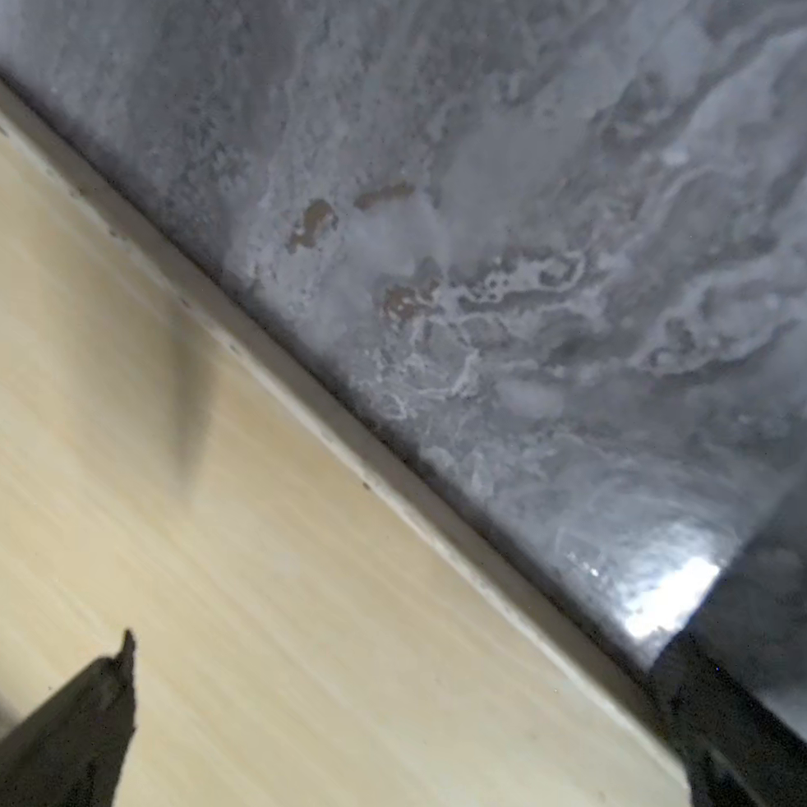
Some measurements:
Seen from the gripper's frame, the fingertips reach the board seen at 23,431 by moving 104 mm to the left, 10 mm up and 63 mm forward.
